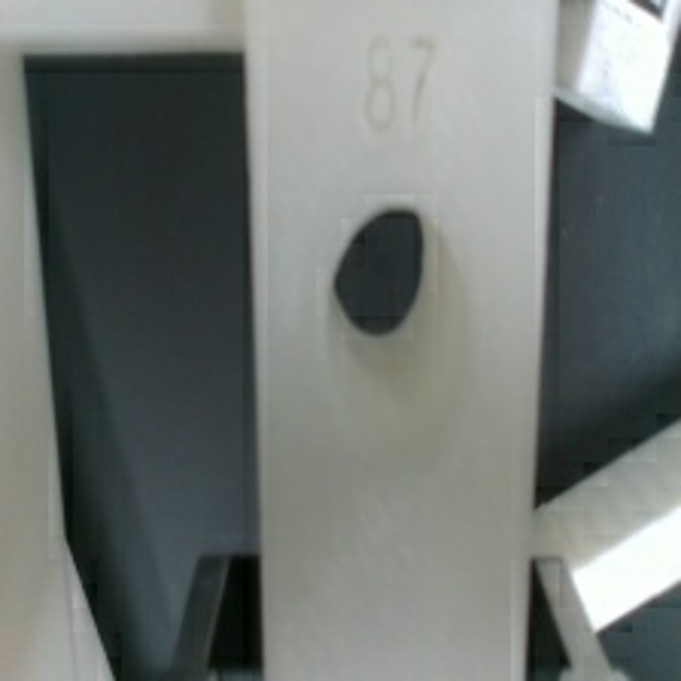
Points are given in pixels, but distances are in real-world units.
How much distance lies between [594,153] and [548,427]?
6.8 cm

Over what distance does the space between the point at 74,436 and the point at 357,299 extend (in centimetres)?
12.1

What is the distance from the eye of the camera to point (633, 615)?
23.0cm

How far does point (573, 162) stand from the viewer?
194 millimetres

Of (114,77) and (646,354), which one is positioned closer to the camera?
(114,77)

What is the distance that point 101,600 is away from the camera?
21.3 centimetres

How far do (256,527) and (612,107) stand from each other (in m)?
0.164

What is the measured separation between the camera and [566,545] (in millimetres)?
202

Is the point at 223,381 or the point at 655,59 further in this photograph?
the point at 223,381

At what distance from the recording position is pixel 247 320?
197 mm

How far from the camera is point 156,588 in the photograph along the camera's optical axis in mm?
213

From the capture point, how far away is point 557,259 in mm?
201

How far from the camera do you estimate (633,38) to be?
0.516 ft

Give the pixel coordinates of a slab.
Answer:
(381, 457)

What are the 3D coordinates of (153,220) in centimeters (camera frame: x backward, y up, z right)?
(-18.7, 2.5, -7.5)

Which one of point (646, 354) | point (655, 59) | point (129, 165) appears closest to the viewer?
point (655, 59)

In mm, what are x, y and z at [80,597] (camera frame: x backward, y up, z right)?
(-210, -64, -116)

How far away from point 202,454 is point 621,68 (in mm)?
177
